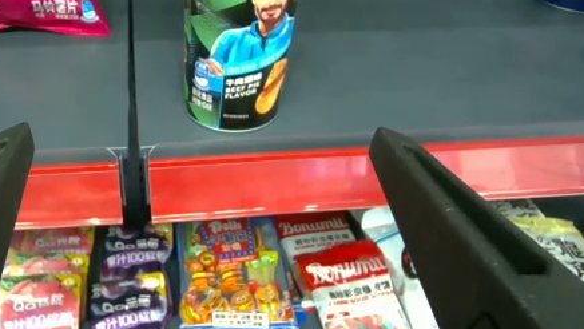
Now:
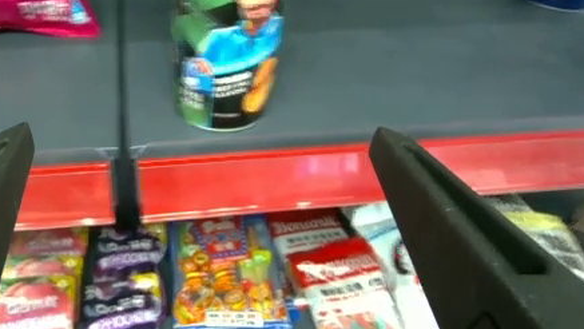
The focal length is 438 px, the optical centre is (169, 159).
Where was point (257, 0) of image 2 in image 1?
[271, 1]
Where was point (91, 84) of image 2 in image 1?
[100, 84]
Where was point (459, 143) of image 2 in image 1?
[470, 147]
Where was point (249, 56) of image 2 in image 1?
[261, 57]
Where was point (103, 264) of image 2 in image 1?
[110, 262]
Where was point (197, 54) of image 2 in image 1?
[207, 54]
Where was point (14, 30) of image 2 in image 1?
[24, 28]
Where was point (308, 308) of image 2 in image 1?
[315, 310]
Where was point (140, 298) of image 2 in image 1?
[147, 298]
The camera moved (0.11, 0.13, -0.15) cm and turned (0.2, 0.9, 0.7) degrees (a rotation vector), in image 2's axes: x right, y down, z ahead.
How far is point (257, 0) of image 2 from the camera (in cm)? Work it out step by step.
Match in image 1: (271, 1)
Lens distortion: small
Corrected for the turn = (271, 1) rotated by (-0.2, -0.9, -0.7) degrees = (262, 2)
Shift in x = 262 - 257 = 5 px, too small to triangulate
Depth ~ 22.3 cm
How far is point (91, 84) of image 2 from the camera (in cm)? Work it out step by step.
Match in image 1: (100, 84)
Lens distortion: small
Corrected for the turn = (100, 84) rotated by (-0.2, -0.9, -0.7) degrees = (92, 86)
Shift in y = 86 - 84 = 2 px, too small to triangulate
Depth ~ 32.3 cm
